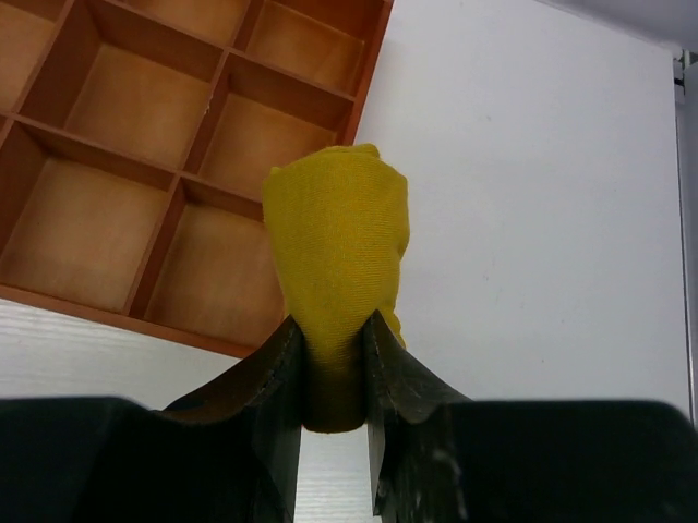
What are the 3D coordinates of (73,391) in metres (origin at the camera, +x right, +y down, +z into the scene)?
(-0.161, 0.074, 0.247)

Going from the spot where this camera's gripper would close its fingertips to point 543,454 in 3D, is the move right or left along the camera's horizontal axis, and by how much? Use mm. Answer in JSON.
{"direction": "right", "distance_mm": 19}

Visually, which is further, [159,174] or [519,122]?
[519,122]

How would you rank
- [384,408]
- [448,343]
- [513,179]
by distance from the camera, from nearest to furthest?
[384,408], [448,343], [513,179]

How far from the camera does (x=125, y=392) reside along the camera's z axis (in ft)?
0.834

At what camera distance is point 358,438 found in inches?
1.26

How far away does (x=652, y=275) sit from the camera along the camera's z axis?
1.266ft

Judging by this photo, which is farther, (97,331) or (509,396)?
(509,396)

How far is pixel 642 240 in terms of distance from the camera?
0.389 meters

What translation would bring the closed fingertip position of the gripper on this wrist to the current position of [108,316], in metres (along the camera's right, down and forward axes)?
(-0.119, 0.007, 0.069)

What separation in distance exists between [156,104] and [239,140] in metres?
0.057

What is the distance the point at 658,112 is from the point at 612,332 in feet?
0.766

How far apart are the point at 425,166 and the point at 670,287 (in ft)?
0.849

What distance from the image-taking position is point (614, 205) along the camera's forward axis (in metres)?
0.386

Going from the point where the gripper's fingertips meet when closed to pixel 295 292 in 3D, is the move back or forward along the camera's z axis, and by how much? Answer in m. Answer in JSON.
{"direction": "back", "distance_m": 0.021}

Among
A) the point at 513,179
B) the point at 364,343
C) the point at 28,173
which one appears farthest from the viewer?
the point at 513,179

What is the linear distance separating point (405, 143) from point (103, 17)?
0.700 feet

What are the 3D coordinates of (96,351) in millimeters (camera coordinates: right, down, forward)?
(-151, 52, 254)

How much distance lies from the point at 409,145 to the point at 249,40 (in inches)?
5.47

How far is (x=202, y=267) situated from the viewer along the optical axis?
27.4cm

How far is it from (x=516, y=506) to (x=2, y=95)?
0.341 meters

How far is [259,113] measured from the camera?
0.990 ft

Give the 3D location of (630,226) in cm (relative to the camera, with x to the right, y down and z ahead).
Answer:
(25.4, -3.5, 38.8)

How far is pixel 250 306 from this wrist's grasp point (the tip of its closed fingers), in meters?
0.143

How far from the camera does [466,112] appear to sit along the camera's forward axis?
35.6 centimetres

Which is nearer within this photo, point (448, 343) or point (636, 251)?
point (448, 343)

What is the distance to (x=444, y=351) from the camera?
1.035ft
